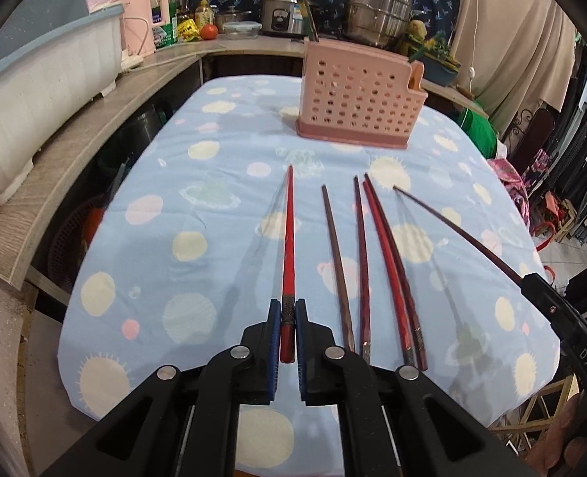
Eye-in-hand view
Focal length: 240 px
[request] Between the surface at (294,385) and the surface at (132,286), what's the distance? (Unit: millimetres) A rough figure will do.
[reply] approximately 165 mm
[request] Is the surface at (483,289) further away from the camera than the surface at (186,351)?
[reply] yes
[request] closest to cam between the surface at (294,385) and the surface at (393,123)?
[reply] the surface at (294,385)
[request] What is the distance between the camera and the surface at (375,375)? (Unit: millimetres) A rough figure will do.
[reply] approximately 67 mm
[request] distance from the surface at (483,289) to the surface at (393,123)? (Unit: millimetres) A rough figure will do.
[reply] approximately 260 mm
